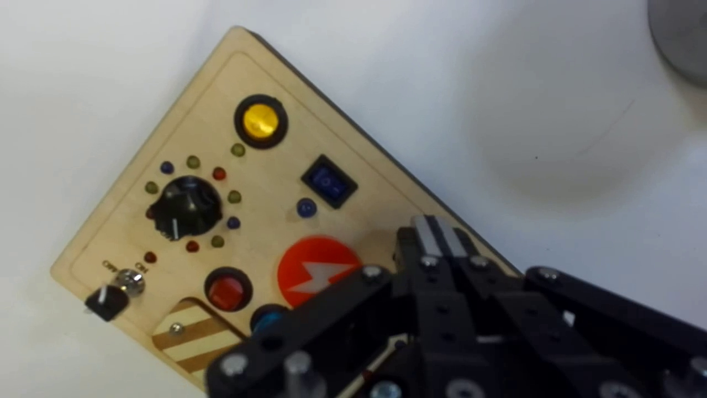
Using the usual image convention with the origin at the top-left corner, which has a greater row index: the red disc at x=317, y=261 or the yellow button at x=261, y=120?
(a) the red disc (b) the yellow button
(a)
Viewed upside down, would the red button at x=227, y=286 look higher in the photo than the yellow button at x=261, y=120?
(a) no (b) yes
(b)
After a left-right mirror of this image, would the red button at x=227, y=286 sit in the left or right half?
(a) right (b) left
(a)
Does the red button at x=227, y=286 lie within pixel columns 0 to width / 2?
(a) yes (b) no
(a)
